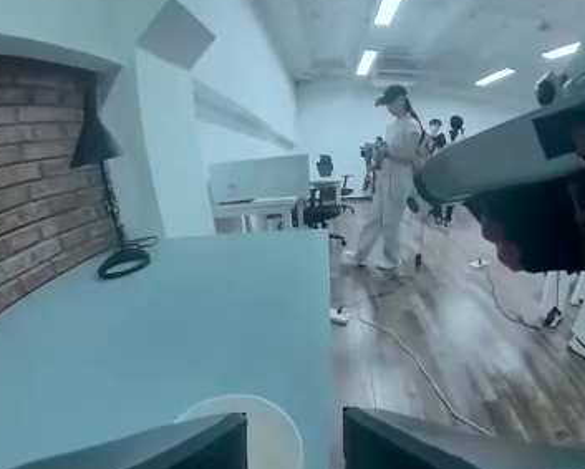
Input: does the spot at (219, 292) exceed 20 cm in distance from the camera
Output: yes
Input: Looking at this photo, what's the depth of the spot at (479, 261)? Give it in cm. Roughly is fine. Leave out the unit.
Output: 236
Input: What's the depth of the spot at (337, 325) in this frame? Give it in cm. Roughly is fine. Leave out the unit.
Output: 153
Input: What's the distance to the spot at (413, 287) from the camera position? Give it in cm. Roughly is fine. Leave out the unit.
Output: 194
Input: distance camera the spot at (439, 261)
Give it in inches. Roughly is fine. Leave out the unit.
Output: 97
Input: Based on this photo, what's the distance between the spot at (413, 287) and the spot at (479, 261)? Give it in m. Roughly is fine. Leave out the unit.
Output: 1.12
